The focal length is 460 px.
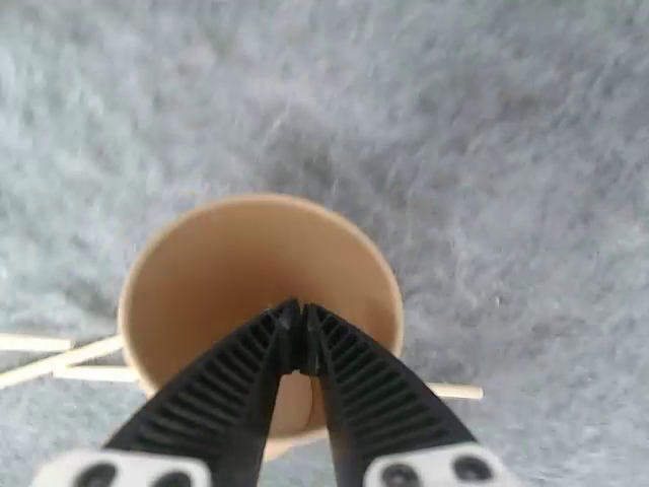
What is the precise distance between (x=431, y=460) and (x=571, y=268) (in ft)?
0.443

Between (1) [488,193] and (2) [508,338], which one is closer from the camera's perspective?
(1) [488,193]

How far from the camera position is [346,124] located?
0.158 m

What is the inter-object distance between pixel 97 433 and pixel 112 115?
0.167m

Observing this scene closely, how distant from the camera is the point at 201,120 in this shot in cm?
15.8

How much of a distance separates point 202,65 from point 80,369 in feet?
0.490

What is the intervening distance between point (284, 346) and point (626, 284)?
0.485ft

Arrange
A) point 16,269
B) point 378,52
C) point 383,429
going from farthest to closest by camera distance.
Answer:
point 16,269 > point 378,52 > point 383,429

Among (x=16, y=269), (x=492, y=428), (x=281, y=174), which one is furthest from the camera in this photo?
(x=492, y=428)

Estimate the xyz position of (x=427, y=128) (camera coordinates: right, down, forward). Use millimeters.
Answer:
(32, -40, 158)

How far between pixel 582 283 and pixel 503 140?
0.234 ft

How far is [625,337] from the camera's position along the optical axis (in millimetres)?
197

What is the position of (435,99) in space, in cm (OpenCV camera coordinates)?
(3.4, -4.8, 15.3)

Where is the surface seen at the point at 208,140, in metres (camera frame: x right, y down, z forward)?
(-0.045, -0.037, 0.162)

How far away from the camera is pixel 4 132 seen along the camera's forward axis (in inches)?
6.37

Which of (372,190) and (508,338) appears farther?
(508,338)

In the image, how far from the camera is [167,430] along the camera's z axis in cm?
8.3

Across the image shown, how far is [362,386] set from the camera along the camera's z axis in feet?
0.325

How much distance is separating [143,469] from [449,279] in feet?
0.457

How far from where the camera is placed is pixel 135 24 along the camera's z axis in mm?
145

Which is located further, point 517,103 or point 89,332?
point 89,332

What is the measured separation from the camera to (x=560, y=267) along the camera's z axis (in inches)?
7.18

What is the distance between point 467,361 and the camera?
20.6cm
